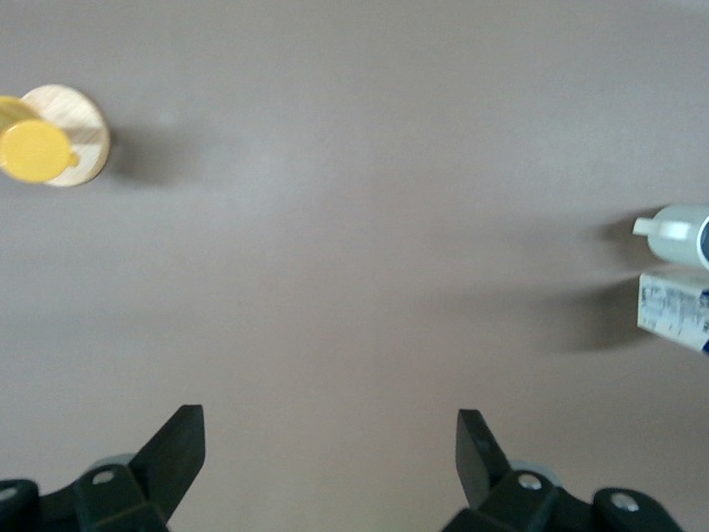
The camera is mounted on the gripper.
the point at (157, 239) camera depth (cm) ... 59.1
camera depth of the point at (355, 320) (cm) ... 59.4
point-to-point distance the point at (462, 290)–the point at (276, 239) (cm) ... 26.1
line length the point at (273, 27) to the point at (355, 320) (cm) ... 39.5
